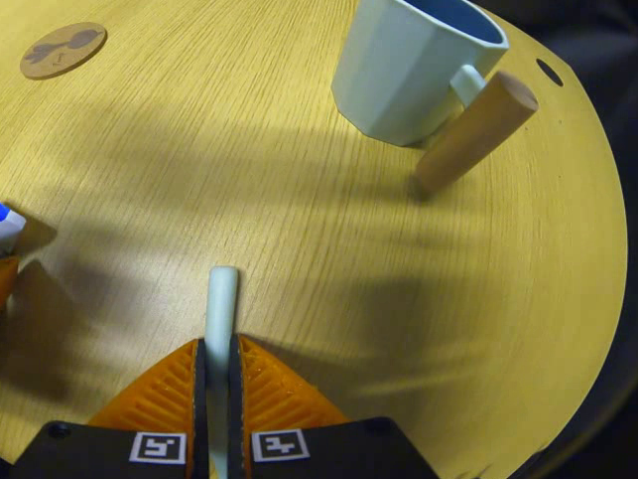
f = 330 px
From the camera, how far is the surface at 271,15?
a: 20.9 cm b: 31.2 cm

a

From the camera, how far is the surface at 38,136?
a: 6.9 cm b: 13.6 cm c: 26.8 cm d: 53.0 cm

b

From the camera, how far is the surface at 66,253?
a: 4.7 cm b: 12.9 cm c: 7.8 cm d: 21.3 cm

b

From the camera, how far is the surface at 98,57?
a: 30.8 cm b: 16.1 cm

b

From the camera, how far is the surface at 22,91?
a: 2.1 cm b: 7.3 cm c: 3.9 cm d: 13.7 cm

d

From the camera, how far is the surface at 204,46?
a: 26.8 cm b: 18.3 cm

b

Estimate the distance from the camera to the surface at 283,389.
a: 5.2 cm b: 10.0 cm c: 2.7 cm

b

What is the direct line distance between the surface at 271,15 and the surface at 22,91?
a: 8.1 cm b: 4.8 cm c: 22.6 cm d: 13.5 cm

c

